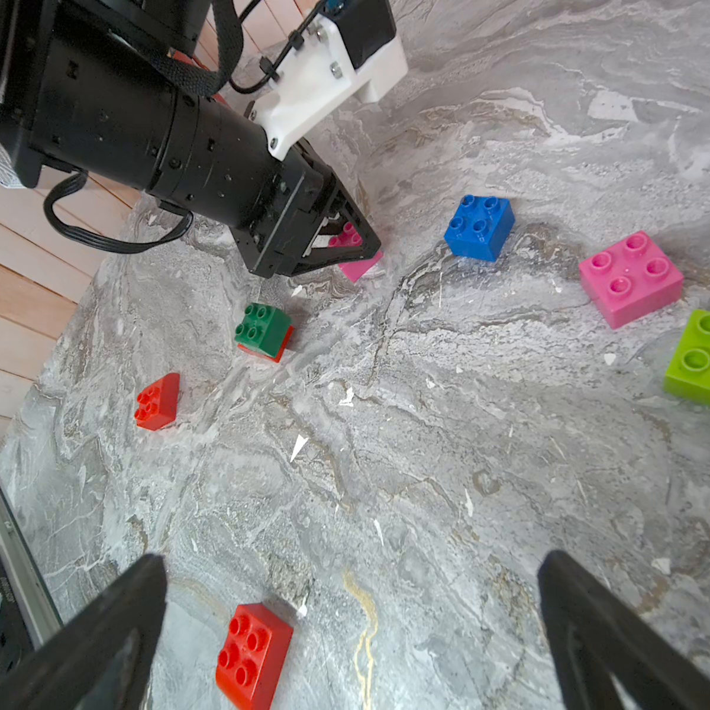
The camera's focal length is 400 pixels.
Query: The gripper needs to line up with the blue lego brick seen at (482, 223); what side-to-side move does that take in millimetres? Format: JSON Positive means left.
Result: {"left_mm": -78}
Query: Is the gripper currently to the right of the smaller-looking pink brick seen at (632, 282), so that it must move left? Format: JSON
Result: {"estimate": false}
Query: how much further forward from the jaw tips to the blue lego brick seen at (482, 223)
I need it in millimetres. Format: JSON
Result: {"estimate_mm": 196}
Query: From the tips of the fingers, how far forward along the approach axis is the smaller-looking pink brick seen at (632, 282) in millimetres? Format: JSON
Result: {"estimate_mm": 125}
